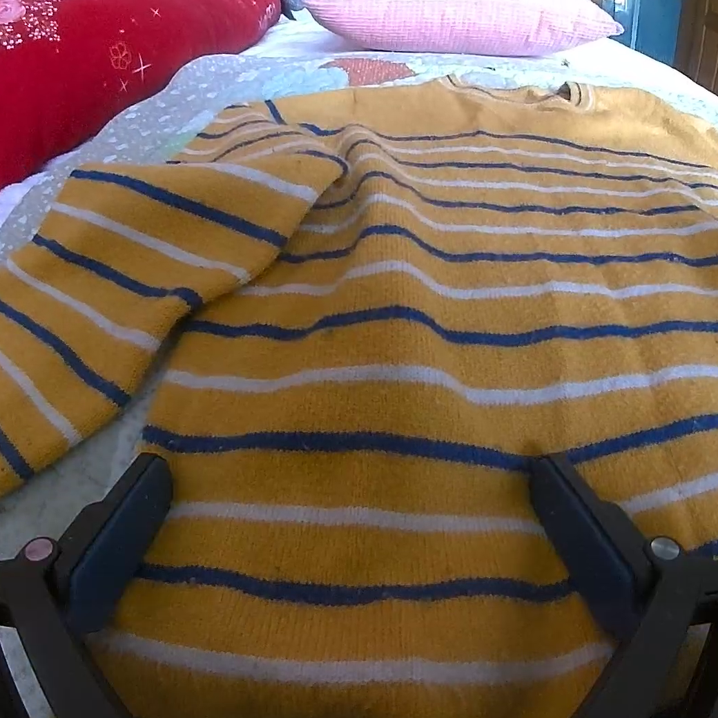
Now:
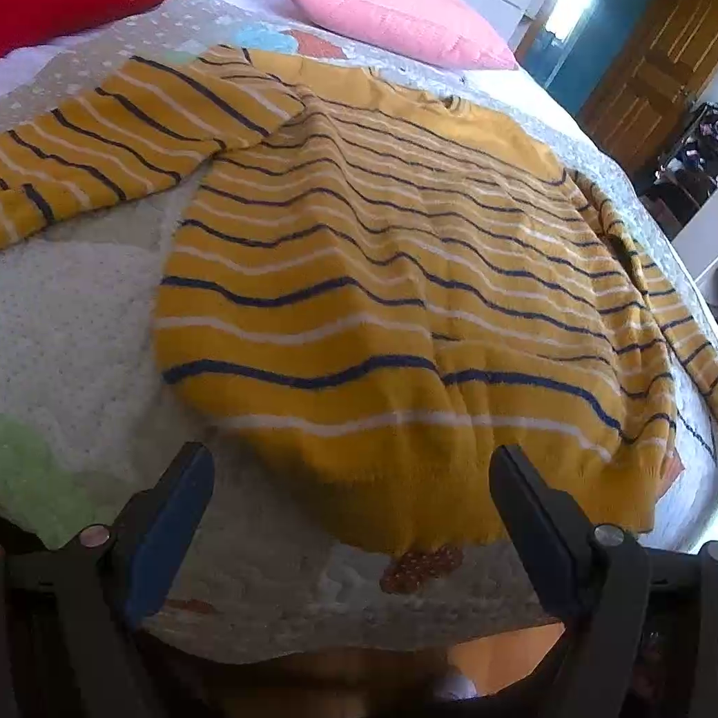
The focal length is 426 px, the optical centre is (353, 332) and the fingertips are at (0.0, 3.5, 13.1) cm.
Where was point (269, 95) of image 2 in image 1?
[279, 167]
